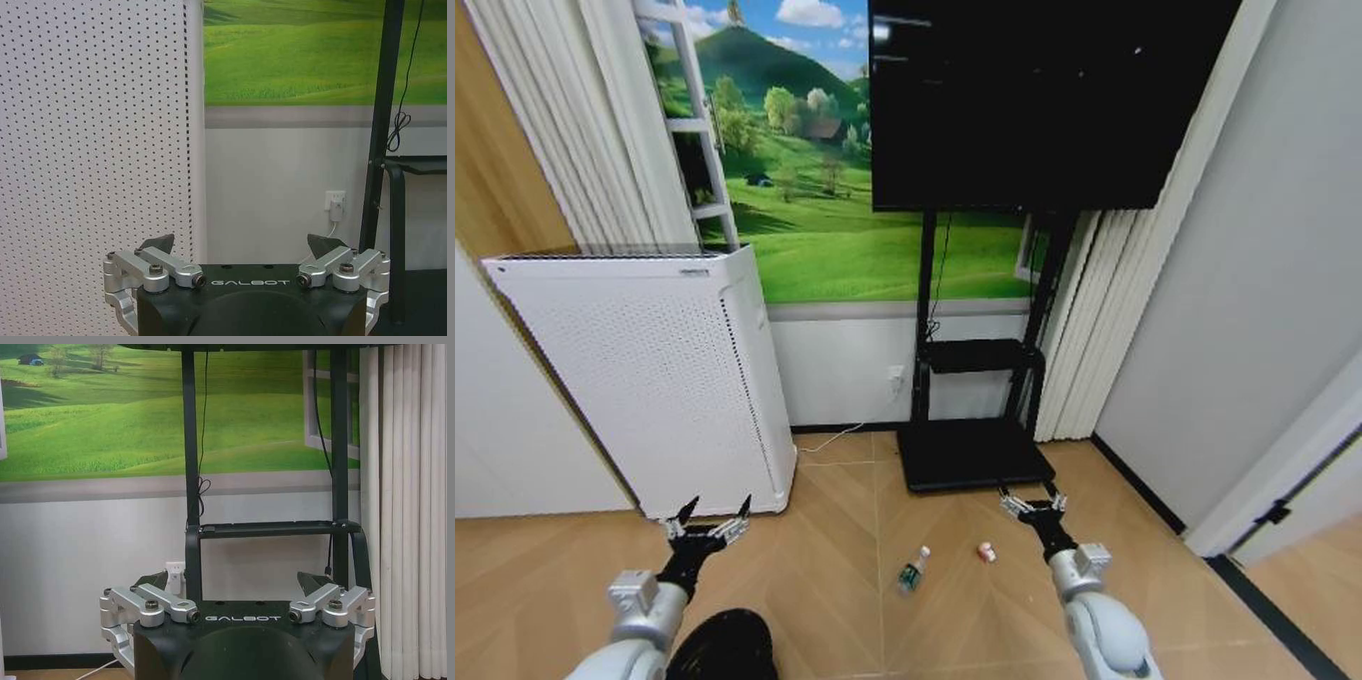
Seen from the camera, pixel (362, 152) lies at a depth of 113.4 centimeters.
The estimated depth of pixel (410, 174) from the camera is 114.7 centimeters.
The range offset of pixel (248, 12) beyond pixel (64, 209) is 41.1 centimeters.
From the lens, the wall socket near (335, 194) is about 116.0 centimeters away.
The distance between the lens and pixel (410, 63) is 106.4 centimeters.
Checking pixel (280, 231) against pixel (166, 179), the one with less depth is pixel (166, 179).
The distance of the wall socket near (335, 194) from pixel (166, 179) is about 80.7 centimeters.
